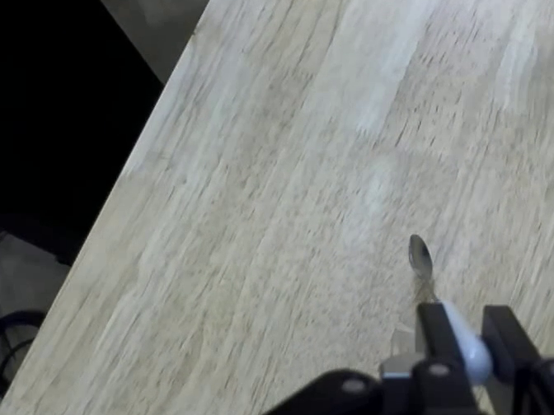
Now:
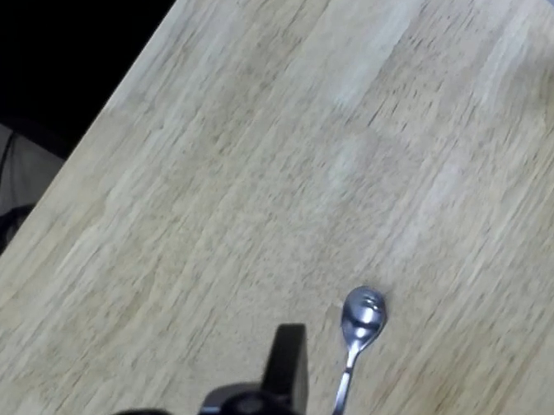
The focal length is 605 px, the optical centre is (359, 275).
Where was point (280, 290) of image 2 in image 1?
[338, 324]
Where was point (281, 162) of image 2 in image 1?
[315, 196]
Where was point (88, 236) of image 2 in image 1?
[125, 305]
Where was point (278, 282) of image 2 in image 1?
[334, 317]
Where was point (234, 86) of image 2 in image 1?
[253, 131]
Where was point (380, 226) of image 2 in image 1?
[428, 242]
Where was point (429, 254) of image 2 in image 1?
[484, 261]
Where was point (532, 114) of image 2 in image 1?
out of view
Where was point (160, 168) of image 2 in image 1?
[190, 223]
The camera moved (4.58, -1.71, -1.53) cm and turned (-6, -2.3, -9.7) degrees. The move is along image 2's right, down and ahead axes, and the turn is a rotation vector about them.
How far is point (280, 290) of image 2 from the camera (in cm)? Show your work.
Same point in image 1: (338, 324)
Lens distortion: small
With the camera's turn undone = (338, 324) rotated by (6, 2.3, 9.7) degrees = (360, 259)
Shift in x = 360 − 280 = 80 px
Pixels from centre = 360 − 359 = 1 px
Depth = (focal length × move right − pixels from centre × move ahead) / shift = (605 × 4.58 − 1 × (-1.53)) / 80 = (2770.9 − (-1.53)) / 80 = 2772.43 / 80 = 34.7 cm
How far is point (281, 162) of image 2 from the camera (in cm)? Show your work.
Same point in image 1: (315, 196)
Lens distortion: small
With the camera's turn undone = (315, 196) rotated by (6, 2.3, 9.7) degrees = (358, 127)
Shift in x = 358 − 281 = 77 px
Pixels from centre = 358 − 359 = -1 px
Depth = (focal length × move right − pixels from centre × move ahead) / shift = (605 × 4.58 − (-1) × (-1.53)) / 77 = (2770.9 − 1.53) / 77 = 2769.37 / 77 = 36.0 cm
